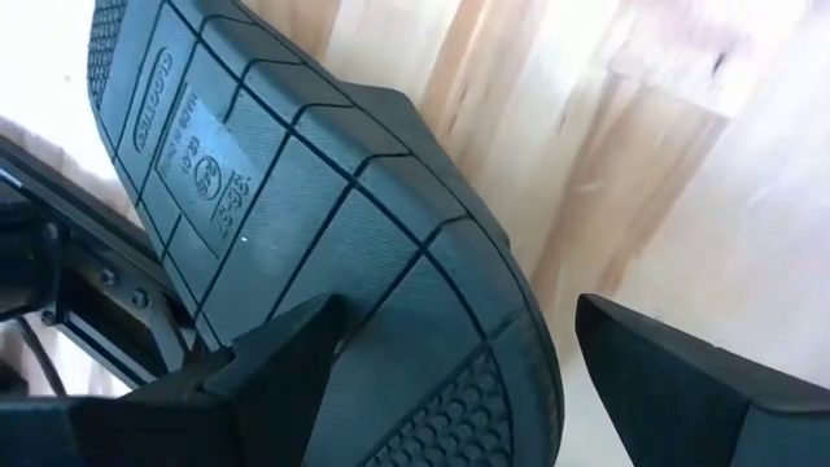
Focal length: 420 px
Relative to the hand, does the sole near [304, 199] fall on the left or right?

The sole near [304, 199]? left.

